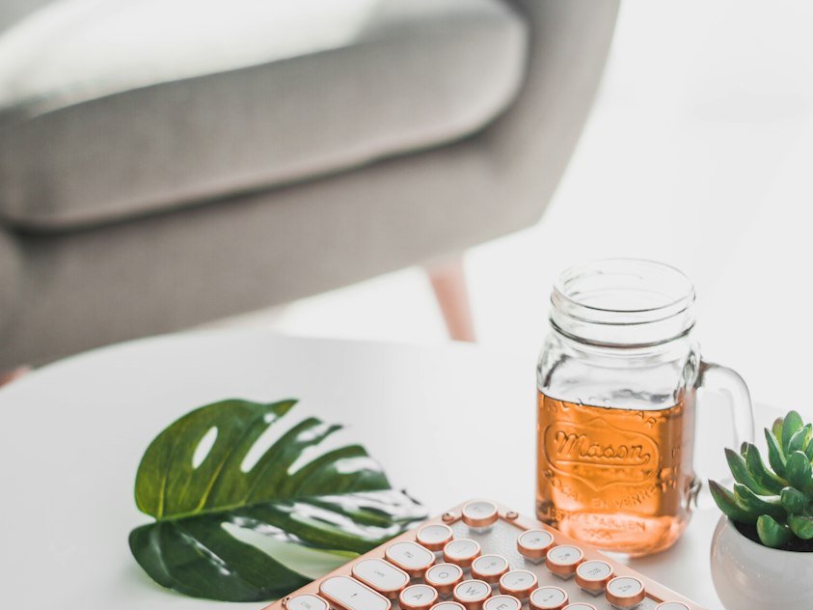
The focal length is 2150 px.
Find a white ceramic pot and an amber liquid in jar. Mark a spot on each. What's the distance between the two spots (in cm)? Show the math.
White ceramic pot: at (799, 586), depth ≈ 95.9 cm
Amber liquid in jar: at (614, 472), depth ≈ 105.3 cm
Difference across the image ≈ 9.2 cm
Depth difference = 105.3 - 95.9 = 9.4 cm
Total distance = sqrt(difference across the image^2 + depth difference^2) = sqrt(9.2^2 + 9.4^2) = 13.2 cm
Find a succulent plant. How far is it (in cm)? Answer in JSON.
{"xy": [799, 487], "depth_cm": 96.4}
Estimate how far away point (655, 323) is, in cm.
102.5
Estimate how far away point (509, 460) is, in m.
1.145
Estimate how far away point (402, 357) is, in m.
1.252
